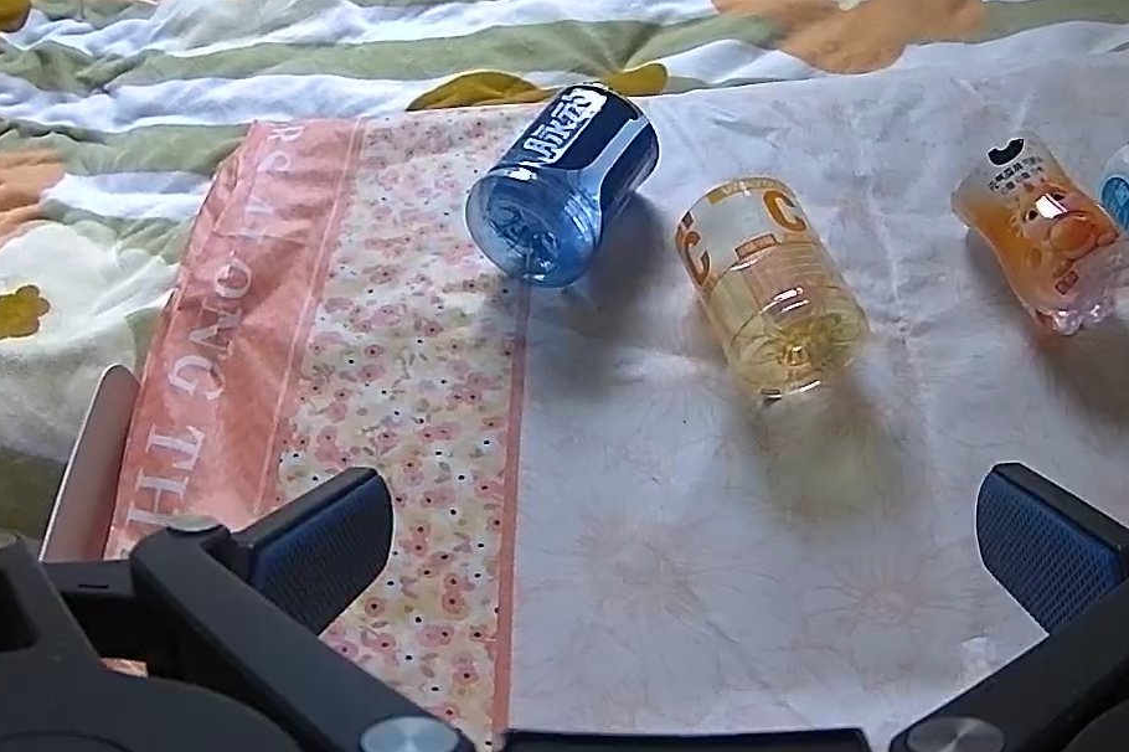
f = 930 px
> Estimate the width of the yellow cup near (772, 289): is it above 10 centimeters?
No
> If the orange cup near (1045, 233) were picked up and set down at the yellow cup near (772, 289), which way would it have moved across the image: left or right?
Left
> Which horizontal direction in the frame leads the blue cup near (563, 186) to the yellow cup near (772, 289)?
Right
